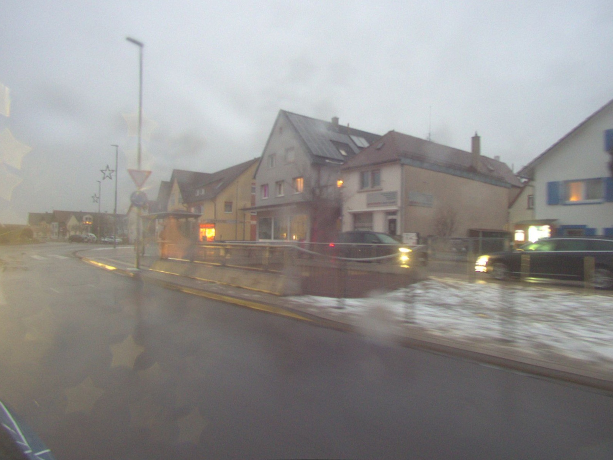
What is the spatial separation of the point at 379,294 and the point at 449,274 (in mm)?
3480

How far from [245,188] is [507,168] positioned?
32480 millimetres

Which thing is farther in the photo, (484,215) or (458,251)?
(484,215)

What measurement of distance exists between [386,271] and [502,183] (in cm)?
2772

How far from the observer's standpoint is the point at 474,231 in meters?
29.2

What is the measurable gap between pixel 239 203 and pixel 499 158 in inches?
1317

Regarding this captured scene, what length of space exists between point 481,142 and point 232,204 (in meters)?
32.2

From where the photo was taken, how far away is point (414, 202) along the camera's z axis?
83.1 feet

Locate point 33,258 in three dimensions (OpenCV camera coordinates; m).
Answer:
(-16.15, 1.66, 22.98)

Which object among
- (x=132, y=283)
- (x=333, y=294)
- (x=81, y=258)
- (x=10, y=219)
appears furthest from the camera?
(x=81, y=258)

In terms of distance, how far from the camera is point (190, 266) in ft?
38.5

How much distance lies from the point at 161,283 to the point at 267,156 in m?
28.0

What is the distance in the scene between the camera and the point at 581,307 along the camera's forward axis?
751 centimetres

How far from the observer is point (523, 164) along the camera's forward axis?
19865 millimetres

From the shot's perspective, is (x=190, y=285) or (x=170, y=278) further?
(x=170, y=278)

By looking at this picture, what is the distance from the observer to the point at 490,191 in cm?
3199

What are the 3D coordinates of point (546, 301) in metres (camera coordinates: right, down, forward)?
(5.21, 1.51, 8.21)

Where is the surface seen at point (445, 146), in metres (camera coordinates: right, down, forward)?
(11.98, -6.97, 32.53)

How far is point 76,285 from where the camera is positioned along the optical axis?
37.0 feet

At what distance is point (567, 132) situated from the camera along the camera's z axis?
18.6 metres

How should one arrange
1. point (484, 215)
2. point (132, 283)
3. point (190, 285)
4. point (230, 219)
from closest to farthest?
point (190, 285)
point (132, 283)
point (484, 215)
point (230, 219)

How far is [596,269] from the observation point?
34.3ft

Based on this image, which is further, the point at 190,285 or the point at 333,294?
the point at 333,294
